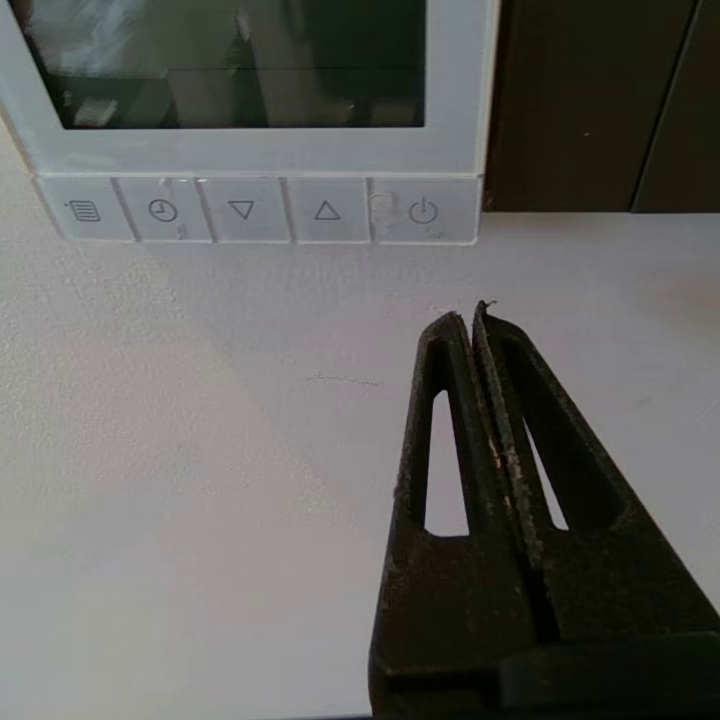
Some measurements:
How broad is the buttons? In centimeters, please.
Roughly 1.5 centimeters.

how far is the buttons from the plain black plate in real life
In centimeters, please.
Roughly 7.9 centimeters.

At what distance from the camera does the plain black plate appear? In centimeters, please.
Roughly 11.0 centimeters.

